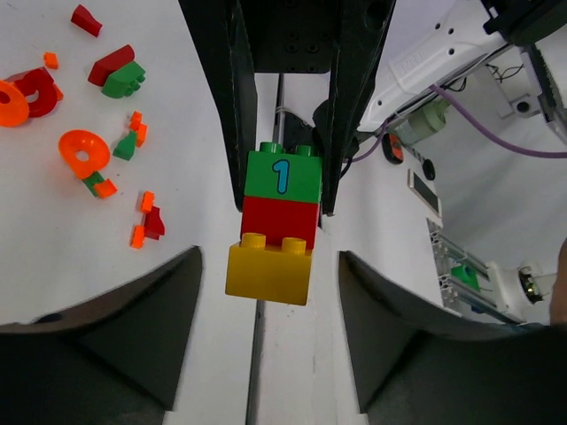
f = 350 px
- To widen the gap between the yellow lego brick near column 270, row 274 and the orange disc near column 14, row 108 by moving only the orange disc near column 14, row 108, should it be shoved right or left in the image?
= left
- A pointer held at the orange disc near column 14, row 108 should indicate the yellow lego brick near column 270, row 274. Which way in the image does it aim horizontally, right or left?
= right
- To make the yellow lego brick near column 270, row 274 as far from the camera as the orange disc near column 14, row 108, which way would the yellow lego brick near column 270, row 274 need to move, toward the camera or away from the camera?
= away from the camera
- Does the yellow lego brick near column 270, row 274 miss out on being the more distant of it and the orange disc near column 14, row 108 from the lens?
= yes
